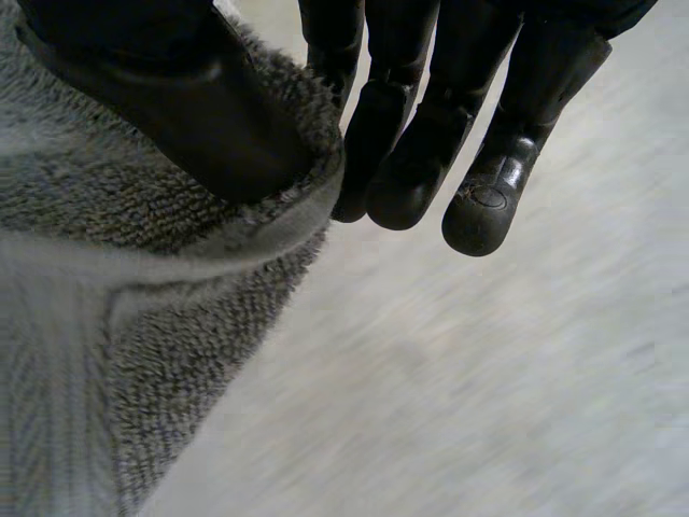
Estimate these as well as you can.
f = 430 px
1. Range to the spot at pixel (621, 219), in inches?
22.9in
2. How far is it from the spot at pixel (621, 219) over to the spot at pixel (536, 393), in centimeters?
27.2cm
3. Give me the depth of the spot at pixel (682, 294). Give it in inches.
21.6in
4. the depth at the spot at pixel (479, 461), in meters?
0.495m
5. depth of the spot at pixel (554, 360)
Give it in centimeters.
53.0cm
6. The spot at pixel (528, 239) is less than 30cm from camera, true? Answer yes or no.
No
